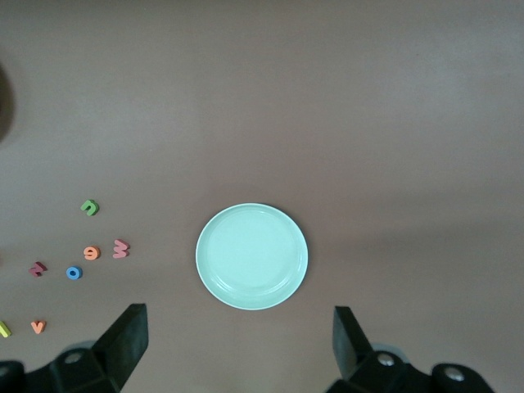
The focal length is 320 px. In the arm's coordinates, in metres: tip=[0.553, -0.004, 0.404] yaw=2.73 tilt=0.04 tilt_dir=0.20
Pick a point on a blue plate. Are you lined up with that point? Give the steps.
Blue plate: at (251, 249)
Going straight down, the gripper lands at: (263, 199)
Error right in the picture ≈ -0.023 m
Error up in the picture ≈ -0.091 m
Picture right, in the arm's axes = (cos(yaw), sin(yaw)) = (cos(2.73), sin(2.73)) = (-0.916, 0.400)
Picture up, in the arm's axes = (-sin(yaw), cos(yaw)) = (-0.400, -0.916)
Move = error right × picture right + error up × picture up = -0.023 × (-0.916, 0.400) + (-0.091) × (-0.400, -0.916) = (0.057, 0.074) m
New position = tip + move = (0.553, -0.004) + (0.057, 0.074) = (0.610, 0.070) m
Distance to move = √(0.057² + 0.074²) = 0.093 m
Lined up (within 0.02 m)? 0.093 ≥ 0.02, so no
